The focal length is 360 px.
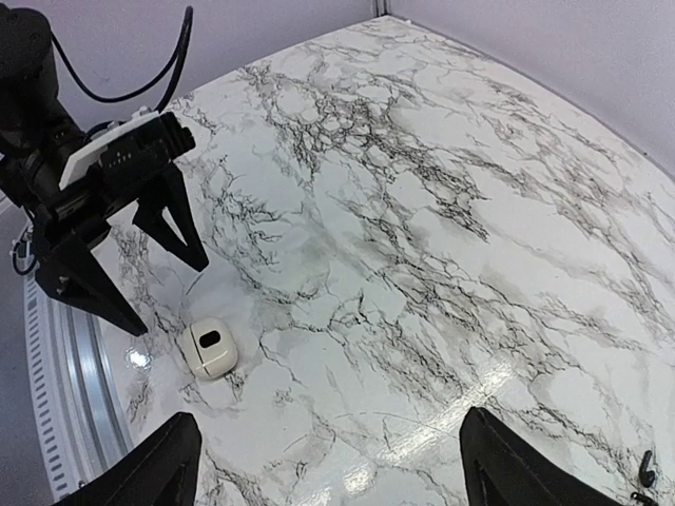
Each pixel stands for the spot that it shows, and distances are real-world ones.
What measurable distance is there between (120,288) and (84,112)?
43.0cm

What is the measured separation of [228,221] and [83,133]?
0.649 feet

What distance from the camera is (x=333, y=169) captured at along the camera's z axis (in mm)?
415

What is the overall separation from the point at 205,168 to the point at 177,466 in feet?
1.404

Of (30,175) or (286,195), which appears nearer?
(30,175)

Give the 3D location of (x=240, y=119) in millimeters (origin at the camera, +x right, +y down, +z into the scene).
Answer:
(-131, -195, 507)

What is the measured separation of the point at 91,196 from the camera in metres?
0.197

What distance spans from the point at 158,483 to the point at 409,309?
26.2 cm

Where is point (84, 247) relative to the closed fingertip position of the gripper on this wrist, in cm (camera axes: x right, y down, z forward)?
(-14.6, -5.4, 8.9)

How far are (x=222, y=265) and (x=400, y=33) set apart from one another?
578 millimetres

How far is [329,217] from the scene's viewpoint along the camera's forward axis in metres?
0.374

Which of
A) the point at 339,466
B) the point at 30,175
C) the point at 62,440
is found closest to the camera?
the point at 30,175

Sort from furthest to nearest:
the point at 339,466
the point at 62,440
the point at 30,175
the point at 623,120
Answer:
the point at 623,120, the point at 62,440, the point at 339,466, the point at 30,175

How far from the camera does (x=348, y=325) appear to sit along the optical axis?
305mm

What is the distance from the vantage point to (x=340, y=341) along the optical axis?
297 mm

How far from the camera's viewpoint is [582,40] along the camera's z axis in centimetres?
39.0

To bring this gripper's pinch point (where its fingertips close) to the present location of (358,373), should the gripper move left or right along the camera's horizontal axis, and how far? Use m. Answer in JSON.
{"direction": "right", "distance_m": 0.022}

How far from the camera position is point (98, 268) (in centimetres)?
18.8

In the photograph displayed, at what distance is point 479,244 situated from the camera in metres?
0.331

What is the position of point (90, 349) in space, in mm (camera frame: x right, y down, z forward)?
(-255, 105, 321)

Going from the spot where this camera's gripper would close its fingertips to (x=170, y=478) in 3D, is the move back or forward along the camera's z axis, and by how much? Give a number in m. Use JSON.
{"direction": "back", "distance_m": 0.020}

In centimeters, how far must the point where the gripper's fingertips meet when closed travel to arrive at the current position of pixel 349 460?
18.1

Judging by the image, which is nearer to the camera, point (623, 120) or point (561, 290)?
point (561, 290)

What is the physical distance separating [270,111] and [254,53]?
0.279m

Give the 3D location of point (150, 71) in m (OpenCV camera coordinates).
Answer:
(-0.342, -0.344, 0.581)

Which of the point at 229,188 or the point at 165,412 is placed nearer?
the point at 165,412

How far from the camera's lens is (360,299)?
316 millimetres
